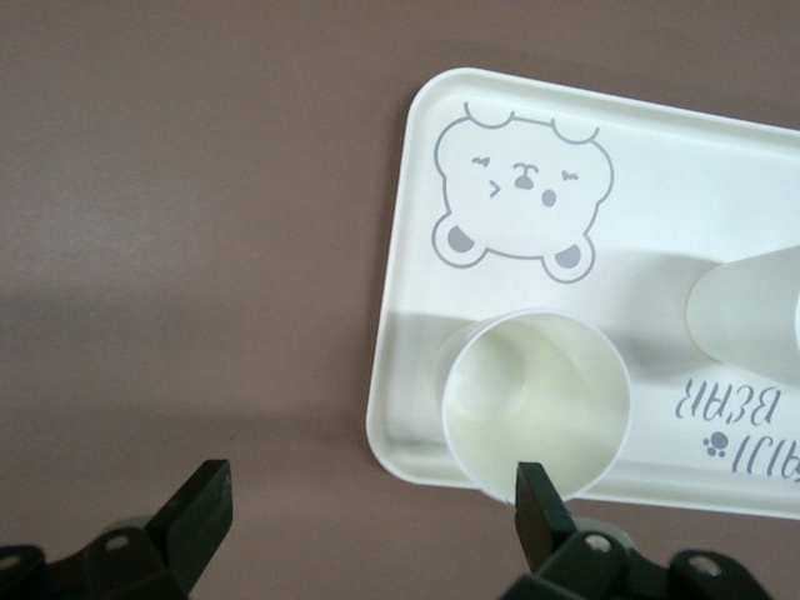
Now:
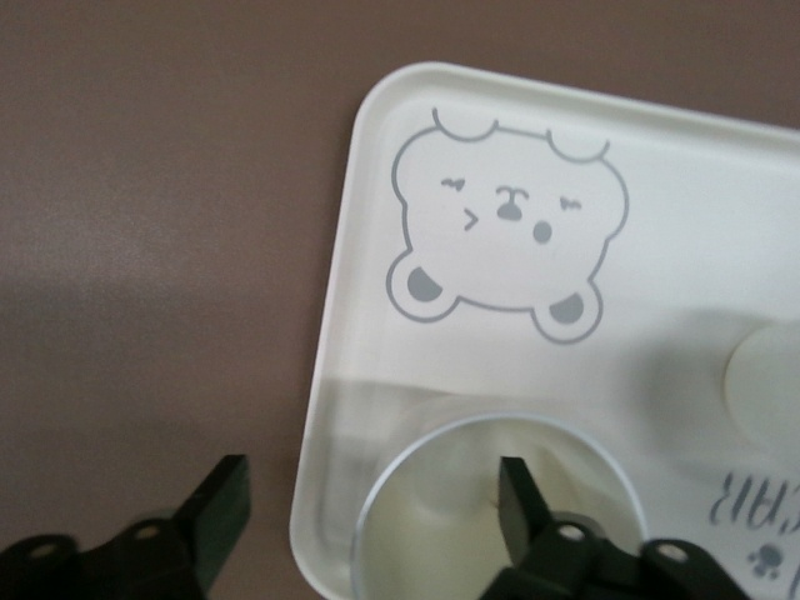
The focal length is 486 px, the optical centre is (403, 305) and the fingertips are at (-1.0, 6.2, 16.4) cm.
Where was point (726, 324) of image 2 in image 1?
[687, 267]
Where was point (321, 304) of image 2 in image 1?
[382, 256]
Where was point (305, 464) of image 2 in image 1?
[376, 377]
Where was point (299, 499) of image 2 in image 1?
[372, 403]
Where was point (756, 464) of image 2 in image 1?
[709, 372]
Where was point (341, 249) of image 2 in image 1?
[400, 213]
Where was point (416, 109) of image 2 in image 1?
[452, 103]
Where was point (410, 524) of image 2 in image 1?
[455, 419]
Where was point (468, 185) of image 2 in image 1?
[492, 162]
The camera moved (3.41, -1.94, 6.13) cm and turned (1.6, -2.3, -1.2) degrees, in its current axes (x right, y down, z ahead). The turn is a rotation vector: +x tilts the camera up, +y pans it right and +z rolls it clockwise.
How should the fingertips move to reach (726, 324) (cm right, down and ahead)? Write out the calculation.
In image 1: (687, 267)
Lens distortion: small
With the camera's turn undone = (687, 267) rotated by (-1.6, 2.3, 1.2) degrees = (714, 286)
Parallax in y = 286 - 324 = -38 px
Pixels from centre = 286 - 305 = -19 px
Depth = (focal length × move down - pixels from centre × move ahead) / parallax = (486 × (-1.94) - (-19) × 6.13) / (-38) = (-942.84 - (-116.47)) / (-38) = -826.37 / (-38) = 21.7 cm
Right of the camera ≈ 14.6 cm
Down from the camera ≈ 0.9 cm
From the fingertips = (right, down, depth) - fingertips = (14.6, 0.9, 21.7) - (-1.0, 6.2, 16.4) = (15.6, -5.3, 5.3) cm
Would closing now pinch that exact spot? no
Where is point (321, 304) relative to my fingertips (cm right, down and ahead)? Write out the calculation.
In image 1: (382, 256)
Lens distortion: small
With the camera's turn undone = (382, 256) rotated by (-1.6, 2.3, 1.2) degrees = (402, 269)
Parallax in x = 402 - 321 = 81 px
Pixels from centre = 402 - 403 = -1 px
Depth = (focal length × move right - pixels from centre × move ahead) / parallax = (486 × 3.41 - (-1) × 6.13) / 81 = (1657.26 - (-6.13)) / 81 = 1663.39 / 81 = 20.5 cm
Right of the camera = (x - centre x) × depth / focal length = (321 - 403) × 20.5 / 486 = -3.5 cm
Down from the camera = (y - centre y) × depth / focal length = (304 - 305) × 20.5 / 486 = 0.0 cm
From the fingertips = (right, down, depth) - fingertips = (-3.5, 0.0, 20.5) - (-1.0, 6.2, 16.4) = (-2.5, -6.2, 4.1) cm
Would closing now pinch that exact spot? no
